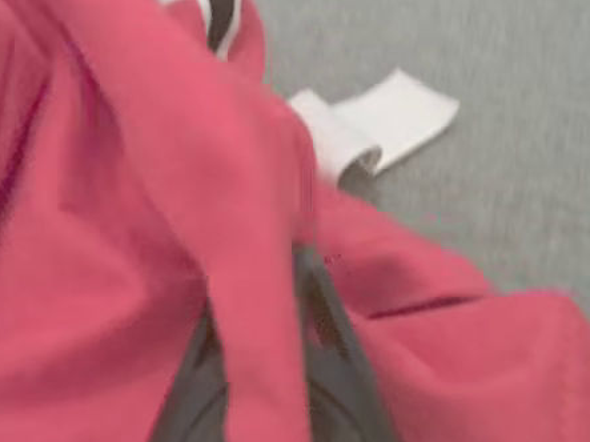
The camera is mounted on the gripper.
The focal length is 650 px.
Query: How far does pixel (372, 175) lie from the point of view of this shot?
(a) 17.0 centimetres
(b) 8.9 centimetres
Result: (a) 17.0 centimetres
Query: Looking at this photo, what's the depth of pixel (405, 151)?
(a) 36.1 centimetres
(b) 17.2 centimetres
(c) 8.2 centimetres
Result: (b) 17.2 centimetres
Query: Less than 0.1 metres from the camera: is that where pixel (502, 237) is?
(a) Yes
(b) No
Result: (b) No
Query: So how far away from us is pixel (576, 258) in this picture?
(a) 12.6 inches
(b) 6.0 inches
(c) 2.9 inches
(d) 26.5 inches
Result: (b) 6.0 inches
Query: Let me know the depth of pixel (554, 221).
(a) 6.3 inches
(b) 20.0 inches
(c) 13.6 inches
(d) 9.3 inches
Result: (a) 6.3 inches
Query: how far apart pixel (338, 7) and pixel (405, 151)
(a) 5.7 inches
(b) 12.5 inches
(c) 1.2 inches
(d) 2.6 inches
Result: (d) 2.6 inches
